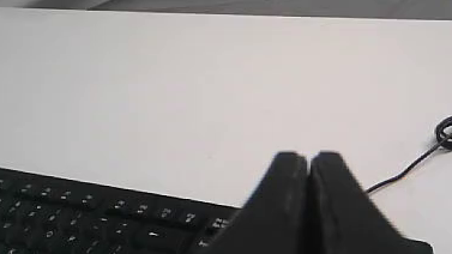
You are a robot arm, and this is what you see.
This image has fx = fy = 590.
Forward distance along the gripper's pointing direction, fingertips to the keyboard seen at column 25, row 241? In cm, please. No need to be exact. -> 22
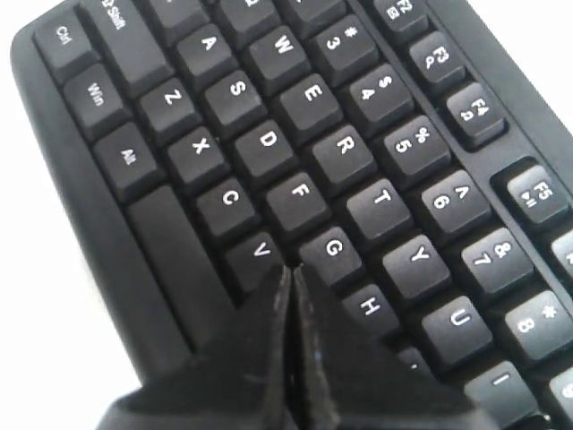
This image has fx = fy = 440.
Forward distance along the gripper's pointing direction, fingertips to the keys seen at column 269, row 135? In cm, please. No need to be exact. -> 3
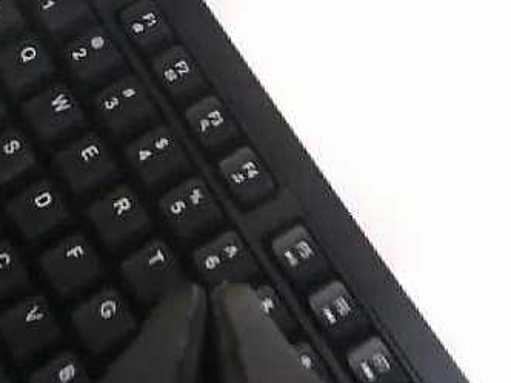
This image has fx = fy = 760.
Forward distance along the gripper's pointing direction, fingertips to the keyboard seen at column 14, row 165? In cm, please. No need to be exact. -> 11
